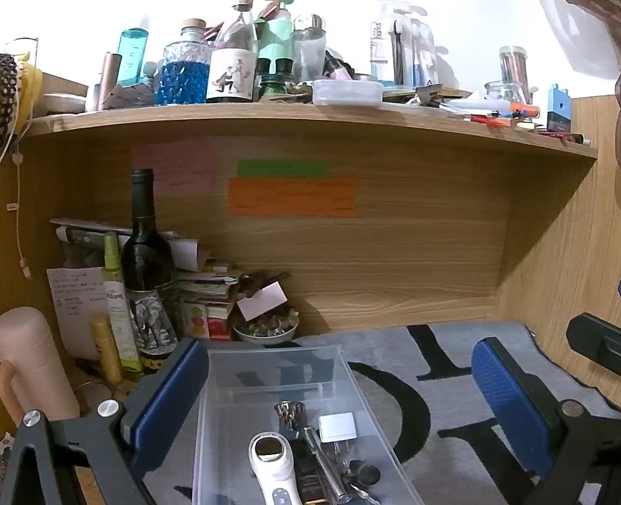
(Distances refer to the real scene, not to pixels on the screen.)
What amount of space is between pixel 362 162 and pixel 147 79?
0.37 metres

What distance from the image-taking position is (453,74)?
1.602 ft

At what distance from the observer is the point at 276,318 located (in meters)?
0.48

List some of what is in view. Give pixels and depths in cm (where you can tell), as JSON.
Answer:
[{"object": "grey lettered mat", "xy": [444, 371], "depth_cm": 42.7}, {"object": "clear plastic bin", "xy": [387, 495]}, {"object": "pink flask", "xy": [30, 366]}, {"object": "small bowl", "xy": [266, 329], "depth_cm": 46.8}, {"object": "wine bottle", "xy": [146, 272], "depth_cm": 33.7}, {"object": "white charger plug", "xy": [337, 427], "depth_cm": 29.0}]

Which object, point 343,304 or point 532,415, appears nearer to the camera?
point 532,415

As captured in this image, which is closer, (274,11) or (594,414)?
(594,414)

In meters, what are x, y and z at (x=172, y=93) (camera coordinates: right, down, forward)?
(-0.153, -0.169, 0.292)

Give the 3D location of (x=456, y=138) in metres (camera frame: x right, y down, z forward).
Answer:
(0.176, -0.139, 0.343)

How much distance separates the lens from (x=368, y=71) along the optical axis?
0.44 metres

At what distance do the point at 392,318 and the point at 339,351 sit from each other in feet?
0.83

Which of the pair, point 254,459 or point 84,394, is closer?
point 254,459

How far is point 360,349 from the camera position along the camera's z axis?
1.598ft

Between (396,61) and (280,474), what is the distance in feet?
1.82

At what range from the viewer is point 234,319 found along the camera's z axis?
18.73 inches

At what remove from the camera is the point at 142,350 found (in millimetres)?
354

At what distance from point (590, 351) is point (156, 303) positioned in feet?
1.28

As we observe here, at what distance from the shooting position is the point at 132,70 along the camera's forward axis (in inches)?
13.03

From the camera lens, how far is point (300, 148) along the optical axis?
0.49 m
